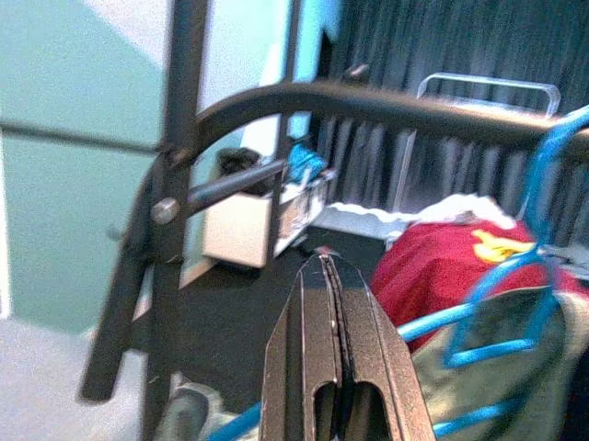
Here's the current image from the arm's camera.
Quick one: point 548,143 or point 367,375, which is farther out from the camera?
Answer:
point 548,143
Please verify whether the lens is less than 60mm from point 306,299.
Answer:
no
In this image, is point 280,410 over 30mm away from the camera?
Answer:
yes
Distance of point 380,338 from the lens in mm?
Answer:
76mm
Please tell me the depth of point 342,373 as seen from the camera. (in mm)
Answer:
69mm
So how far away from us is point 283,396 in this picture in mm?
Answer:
68mm
